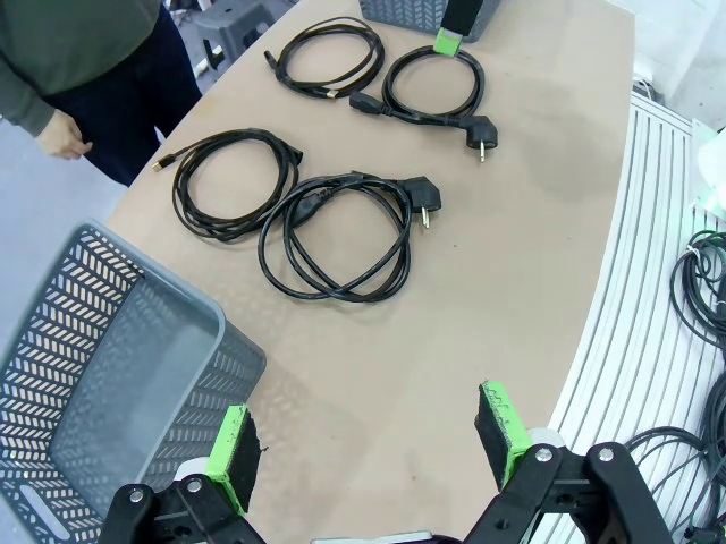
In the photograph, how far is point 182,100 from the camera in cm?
93.0

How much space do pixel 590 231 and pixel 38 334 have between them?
0.62 metres

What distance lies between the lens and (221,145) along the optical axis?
1.675 feet

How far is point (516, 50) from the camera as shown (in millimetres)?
530

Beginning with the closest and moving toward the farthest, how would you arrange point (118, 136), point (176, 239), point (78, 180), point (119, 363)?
1. point (119, 363)
2. point (176, 239)
3. point (118, 136)
4. point (78, 180)

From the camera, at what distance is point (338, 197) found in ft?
1.52

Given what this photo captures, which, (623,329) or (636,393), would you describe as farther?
(623,329)

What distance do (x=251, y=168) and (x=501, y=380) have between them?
38.3cm

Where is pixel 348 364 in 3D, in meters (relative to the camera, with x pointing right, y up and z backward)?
(-0.013, -0.085, -0.394)

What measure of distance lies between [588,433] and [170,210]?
0.63m

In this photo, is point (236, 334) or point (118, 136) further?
point (118, 136)

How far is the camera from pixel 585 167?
0.45m

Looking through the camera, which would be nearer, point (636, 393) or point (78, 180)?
point (636, 393)

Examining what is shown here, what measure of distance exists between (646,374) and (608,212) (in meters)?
0.26

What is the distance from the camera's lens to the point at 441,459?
0.35m

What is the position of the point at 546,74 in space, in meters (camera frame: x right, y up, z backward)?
(0.270, 0.298, -0.508)

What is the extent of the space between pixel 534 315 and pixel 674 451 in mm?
355

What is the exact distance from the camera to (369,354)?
15.58 inches

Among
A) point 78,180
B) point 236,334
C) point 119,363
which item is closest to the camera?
point 236,334

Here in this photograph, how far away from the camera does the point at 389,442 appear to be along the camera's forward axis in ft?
1.19

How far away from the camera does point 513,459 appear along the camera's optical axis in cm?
9.9

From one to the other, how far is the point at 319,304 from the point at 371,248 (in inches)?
3.19

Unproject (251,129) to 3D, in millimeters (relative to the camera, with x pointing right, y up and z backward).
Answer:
(-144, 191, -496)
